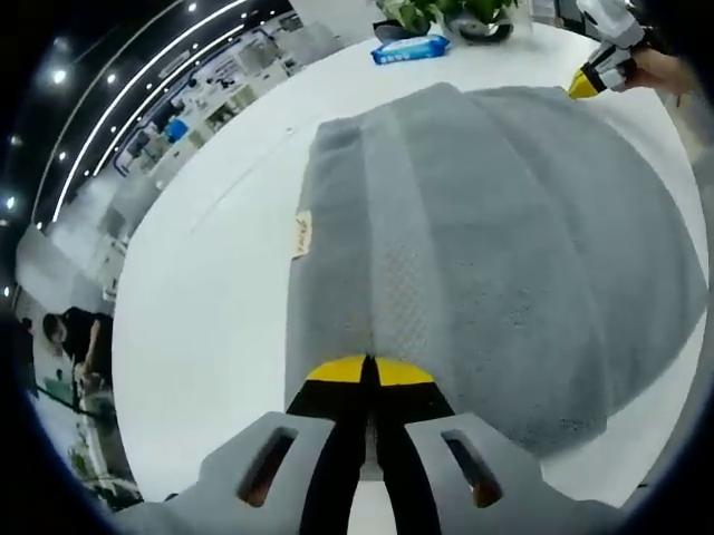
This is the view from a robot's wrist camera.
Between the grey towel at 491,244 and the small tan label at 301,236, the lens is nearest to the grey towel.
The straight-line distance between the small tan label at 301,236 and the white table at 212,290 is 0.150 meters.
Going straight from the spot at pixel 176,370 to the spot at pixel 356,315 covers 0.270 meters.
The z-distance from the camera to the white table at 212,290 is 0.235 meters.
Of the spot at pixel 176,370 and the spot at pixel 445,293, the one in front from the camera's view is the spot at pixel 445,293.
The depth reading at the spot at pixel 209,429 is 0.153 meters.
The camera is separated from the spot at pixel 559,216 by 0.114 meters.
